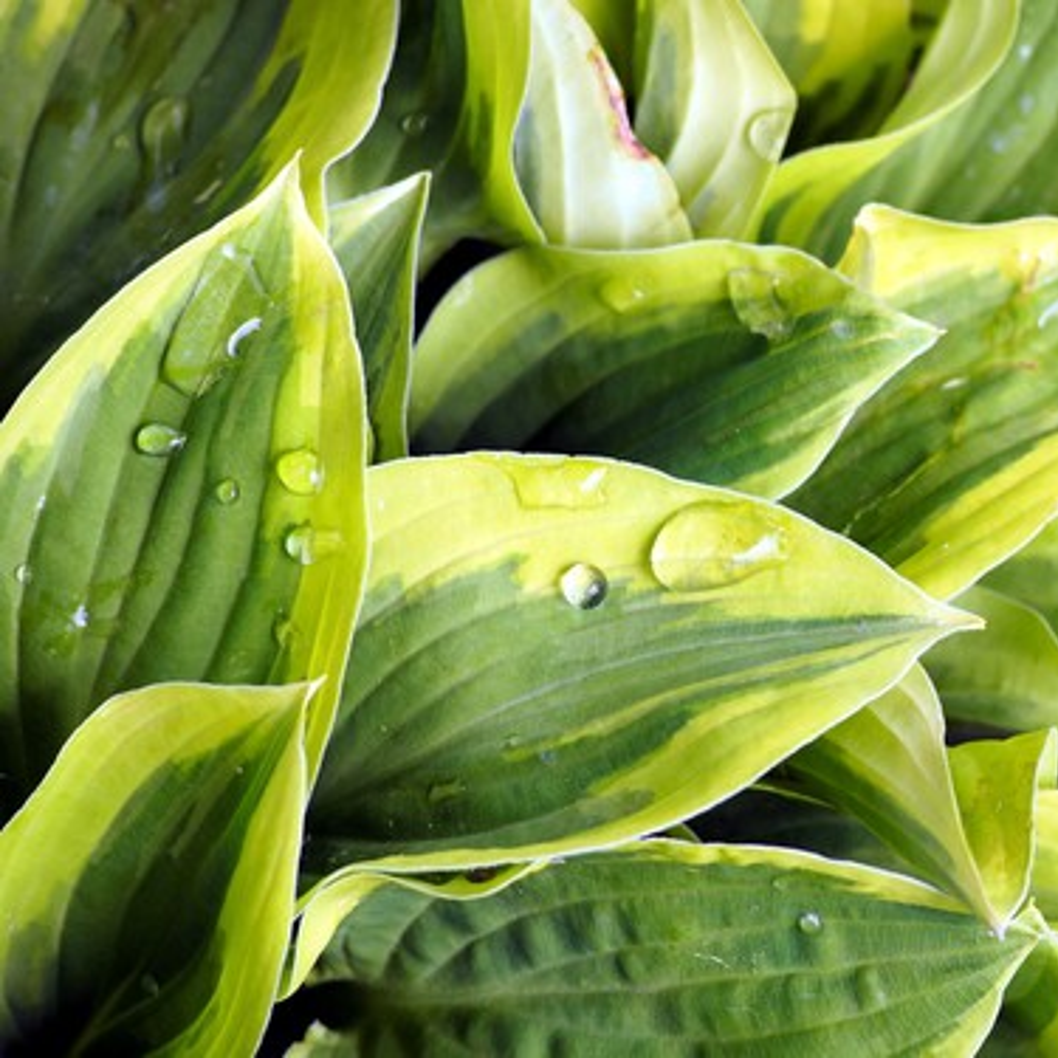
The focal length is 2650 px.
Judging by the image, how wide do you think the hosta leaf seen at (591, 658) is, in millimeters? 57 mm.
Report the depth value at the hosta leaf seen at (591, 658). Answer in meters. 0.393 m.
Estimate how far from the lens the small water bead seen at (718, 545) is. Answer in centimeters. 39.2 cm.
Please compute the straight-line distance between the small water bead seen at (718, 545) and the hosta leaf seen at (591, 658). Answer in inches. 1.0 in.
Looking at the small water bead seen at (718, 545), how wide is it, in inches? 0.5 in.
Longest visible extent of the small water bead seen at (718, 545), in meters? 0.020 m.
